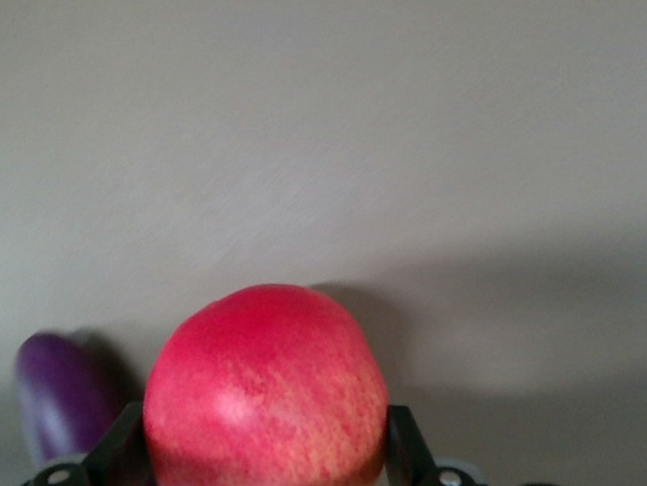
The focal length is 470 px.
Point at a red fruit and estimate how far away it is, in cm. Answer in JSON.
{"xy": [267, 401], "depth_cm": 11.9}
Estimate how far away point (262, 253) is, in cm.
19.4
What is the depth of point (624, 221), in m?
0.160
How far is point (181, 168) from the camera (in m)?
0.202
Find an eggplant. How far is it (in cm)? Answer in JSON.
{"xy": [74, 398], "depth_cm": 17.9}
